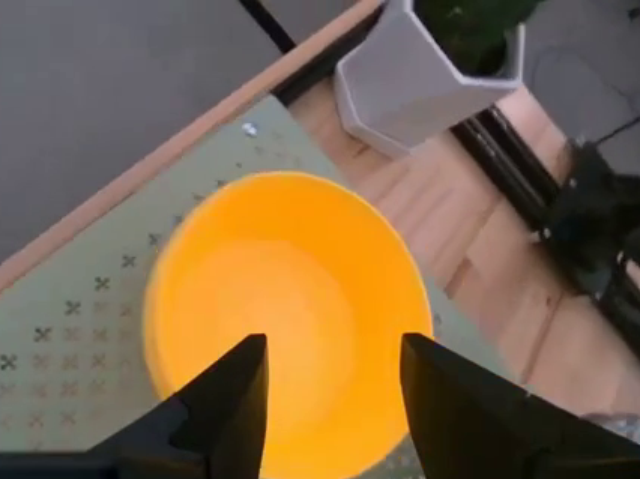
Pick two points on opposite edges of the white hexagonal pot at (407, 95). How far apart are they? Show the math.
Physical span ≈ 16.0 cm
Edges: (338, 64), (498, 99)
Span in the image = √((498 - 338)² + (99 - 64)²) = 164 px
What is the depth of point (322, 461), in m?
0.188
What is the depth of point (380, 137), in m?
0.495
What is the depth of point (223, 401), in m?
0.073
